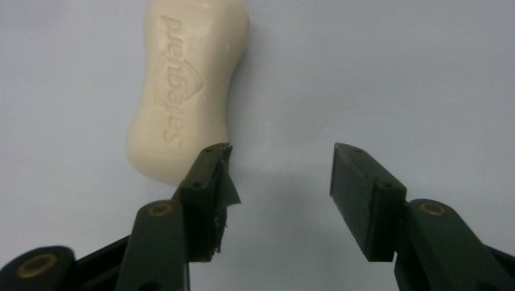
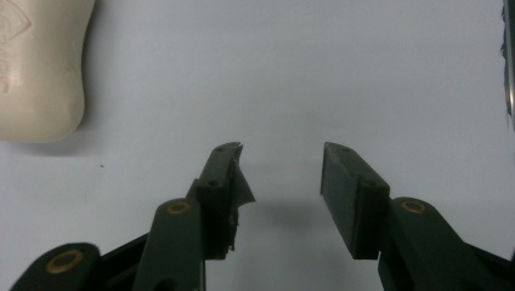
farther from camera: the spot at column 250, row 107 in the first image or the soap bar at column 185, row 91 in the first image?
the spot at column 250, row 107 in the first image
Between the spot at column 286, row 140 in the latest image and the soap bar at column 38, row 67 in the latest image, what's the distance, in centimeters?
11.6 centimetres
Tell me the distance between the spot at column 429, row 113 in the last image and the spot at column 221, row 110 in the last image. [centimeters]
10.1 centimetres
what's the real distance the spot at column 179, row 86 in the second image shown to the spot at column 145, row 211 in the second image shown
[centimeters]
6.5 centimetres
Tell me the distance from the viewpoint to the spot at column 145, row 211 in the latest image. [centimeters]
13.1 centimetres
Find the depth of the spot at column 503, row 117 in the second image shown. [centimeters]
12.5 centimetres
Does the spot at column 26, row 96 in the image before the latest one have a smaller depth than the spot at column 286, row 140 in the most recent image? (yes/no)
no
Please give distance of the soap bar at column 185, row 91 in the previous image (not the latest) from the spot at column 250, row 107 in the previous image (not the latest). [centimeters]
3.7 centimetres
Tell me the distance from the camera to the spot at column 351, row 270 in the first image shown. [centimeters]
14.4 centimetres
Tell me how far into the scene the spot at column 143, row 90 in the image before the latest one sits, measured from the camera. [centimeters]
12.5 centimetres
